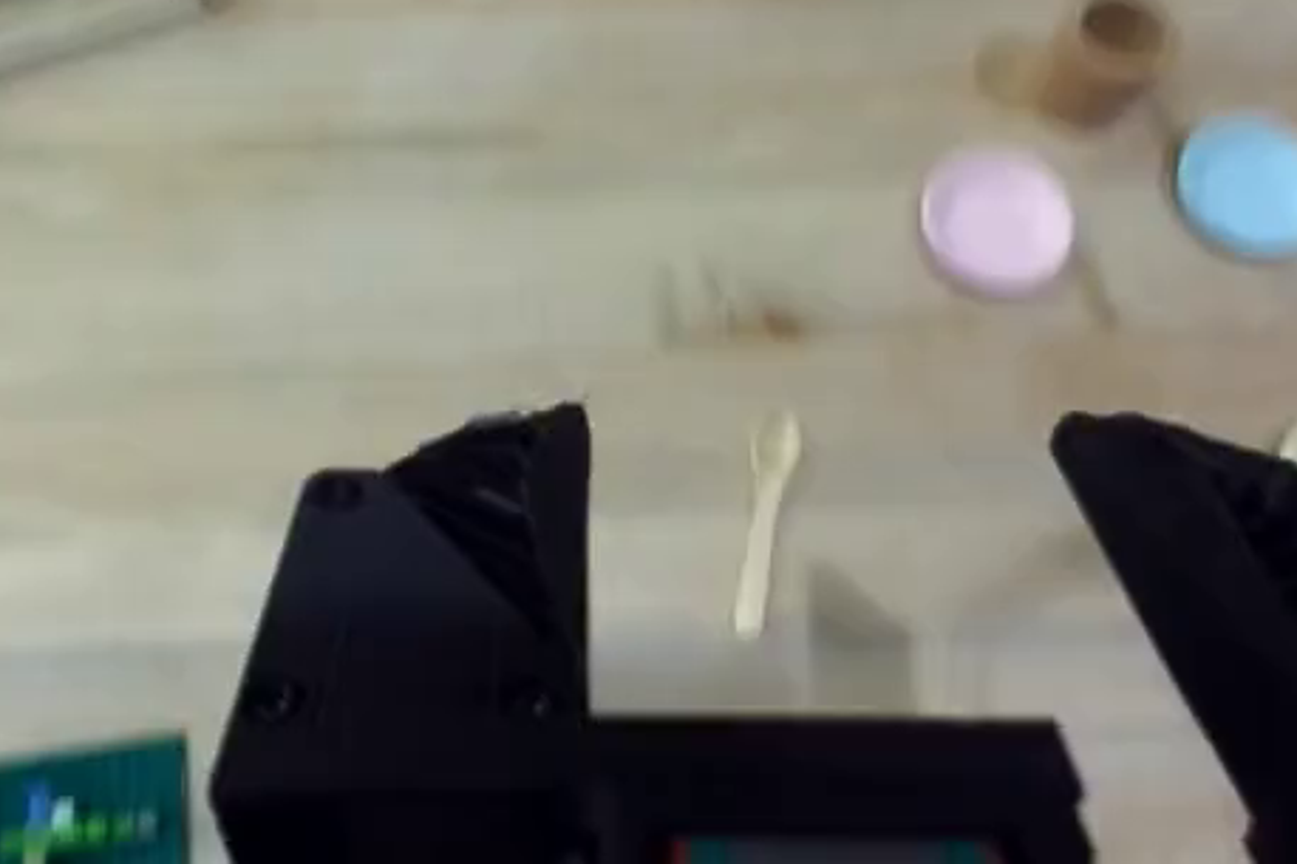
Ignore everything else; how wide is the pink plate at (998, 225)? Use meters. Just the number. 0.082
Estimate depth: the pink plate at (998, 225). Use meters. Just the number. 0.546
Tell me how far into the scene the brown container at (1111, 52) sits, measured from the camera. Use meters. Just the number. 0.561
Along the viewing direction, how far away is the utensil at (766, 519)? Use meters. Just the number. 0.496
